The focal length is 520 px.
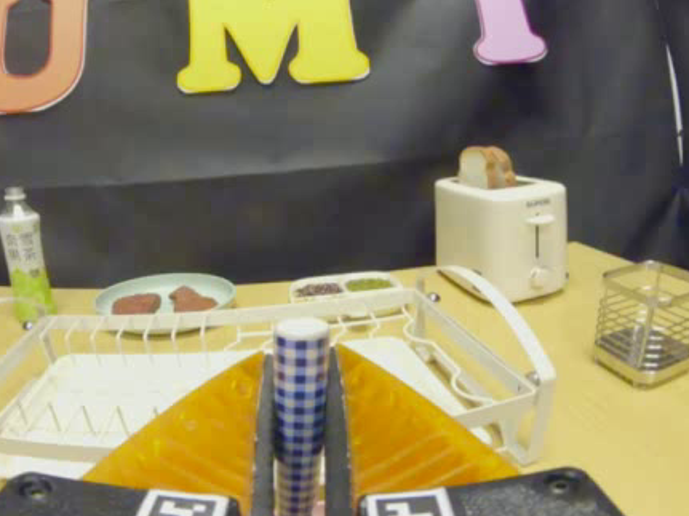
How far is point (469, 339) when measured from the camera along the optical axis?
16.30 inches

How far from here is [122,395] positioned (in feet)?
1.408

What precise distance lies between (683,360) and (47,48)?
105.9 centimetres

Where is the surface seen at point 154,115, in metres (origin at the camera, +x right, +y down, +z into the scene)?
(-0.327, -0.271, 0.809)

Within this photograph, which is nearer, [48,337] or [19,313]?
[48,337]

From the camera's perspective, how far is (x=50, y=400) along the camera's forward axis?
40.1 centimetres

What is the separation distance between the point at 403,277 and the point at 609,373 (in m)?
0.436

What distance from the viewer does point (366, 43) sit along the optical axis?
847mm

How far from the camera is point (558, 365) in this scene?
18.47 inches

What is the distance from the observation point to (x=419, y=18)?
0.852 metres

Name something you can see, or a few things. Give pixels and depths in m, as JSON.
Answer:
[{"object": "checked spoon handle", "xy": [301, 417], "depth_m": 0.122}]

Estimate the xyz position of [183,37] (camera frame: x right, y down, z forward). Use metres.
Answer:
(-0.280, -0.430, 0.782)

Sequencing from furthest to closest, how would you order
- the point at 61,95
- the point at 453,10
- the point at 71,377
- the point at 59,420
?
the point at 453,10
the point at 61,95
the point at 71,377
the point at 59,420

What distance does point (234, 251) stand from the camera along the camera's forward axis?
88.7 centimetres

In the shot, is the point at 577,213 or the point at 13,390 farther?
the point at 577,213

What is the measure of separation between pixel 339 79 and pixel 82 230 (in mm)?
556

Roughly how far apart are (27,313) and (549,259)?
0.700m

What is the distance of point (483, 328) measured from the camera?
1.926 ft
